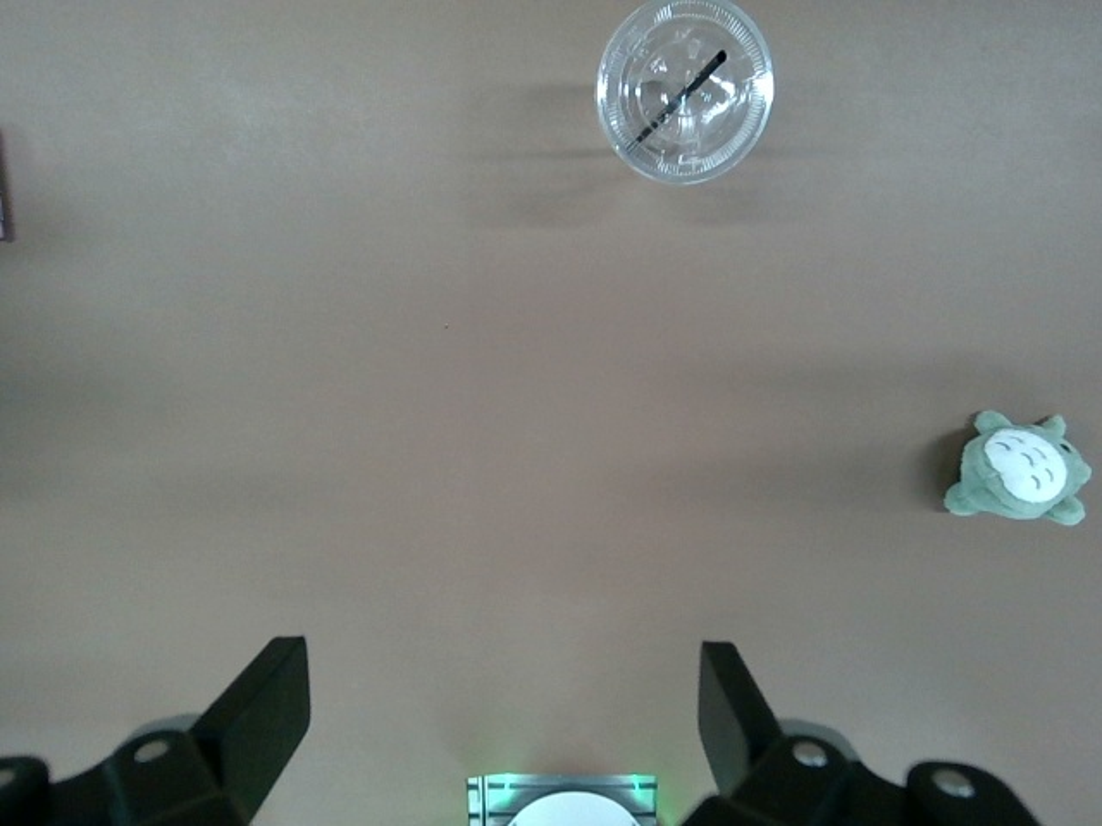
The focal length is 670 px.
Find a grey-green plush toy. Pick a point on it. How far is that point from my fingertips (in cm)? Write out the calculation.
Where the fingertips would meet: at (511, 658), depth ~ 16.4 cm
Grey-green plush toy: at (1023, 472), depth ~ 52.0 cm
Forward = object depth - fingertip depth = 52.0 - 16.4 = 35.6 cm
Right of the fingertips ~ 38.0 cm
Down from the fingertips ~ -1.5 cm
Distance = sqrt(forward**2 + right**2 + down**2) = sqrt(35.6**2 + 38.0**2 + (-1.5)**2) = 52.1 cm
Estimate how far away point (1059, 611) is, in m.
0.61
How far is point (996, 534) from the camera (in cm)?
58.9
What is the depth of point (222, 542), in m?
0.59
